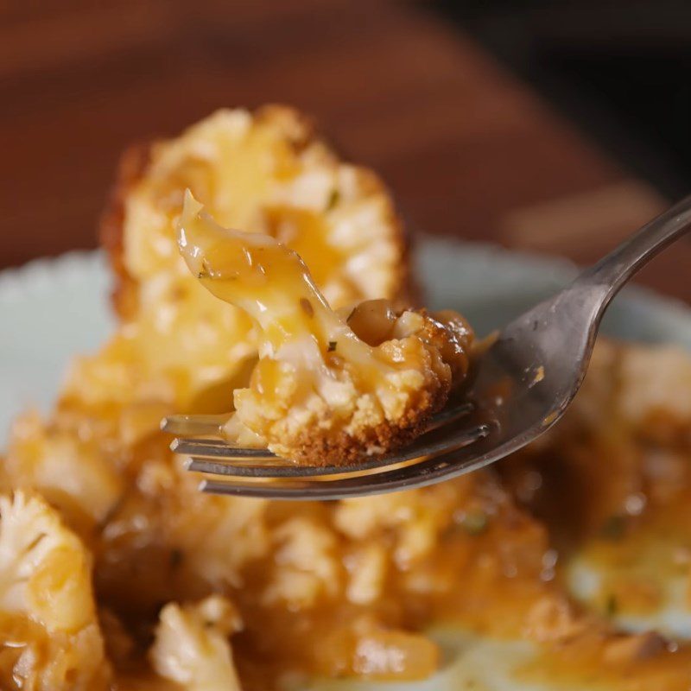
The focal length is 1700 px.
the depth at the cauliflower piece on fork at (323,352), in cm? It's about 24.3 centimeters away.
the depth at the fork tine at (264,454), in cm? It's about 25.4 centimeters away.
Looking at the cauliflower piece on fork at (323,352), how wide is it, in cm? roughly 2.6 centimeters
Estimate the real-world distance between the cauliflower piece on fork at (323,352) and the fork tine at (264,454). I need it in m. About 0.020 meters, straight-line.
